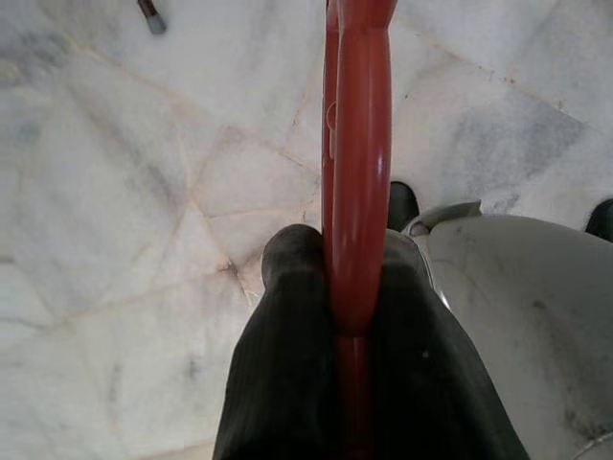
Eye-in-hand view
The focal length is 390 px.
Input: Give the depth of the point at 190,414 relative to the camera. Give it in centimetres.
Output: 75.0 cm
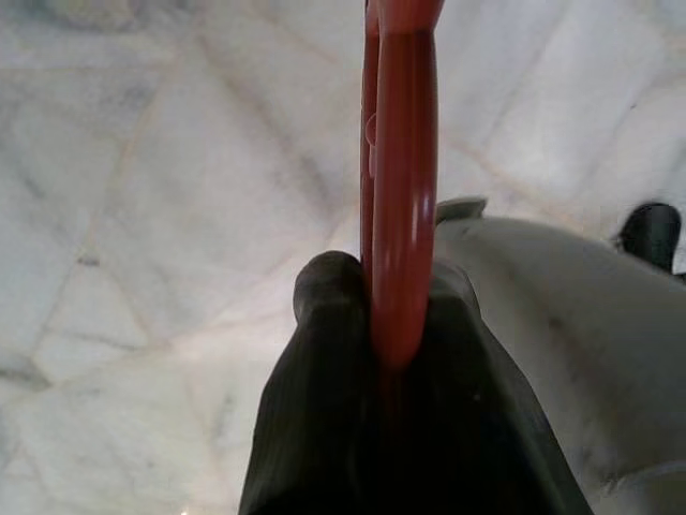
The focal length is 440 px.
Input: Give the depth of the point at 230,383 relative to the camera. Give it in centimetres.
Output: 69.6 cm
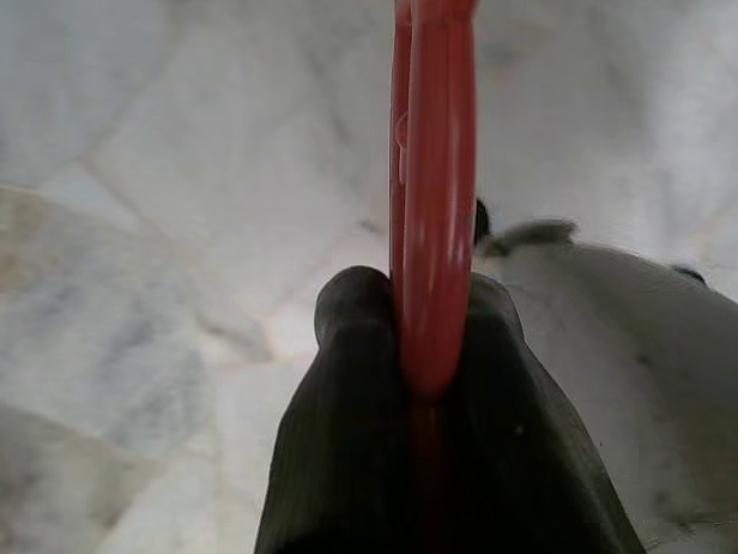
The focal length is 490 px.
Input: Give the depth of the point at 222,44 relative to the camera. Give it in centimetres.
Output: 61.1 cm
